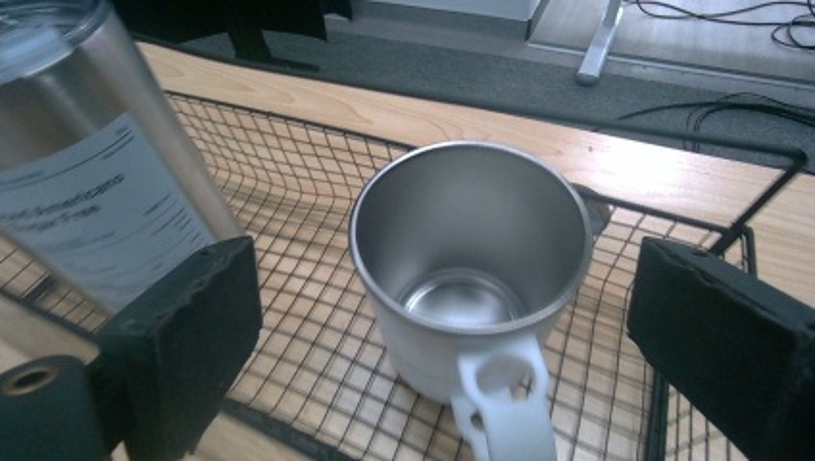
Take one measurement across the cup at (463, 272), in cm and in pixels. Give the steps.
Physical span ≈ 11.4 cm
Edges: (441, 401), (487, 143)
Span in pixels = √((487 - 441)² + (401 - 143)²) = 262 px
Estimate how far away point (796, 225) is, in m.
0.258
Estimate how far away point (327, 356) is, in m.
0.231
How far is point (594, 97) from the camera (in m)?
1.364
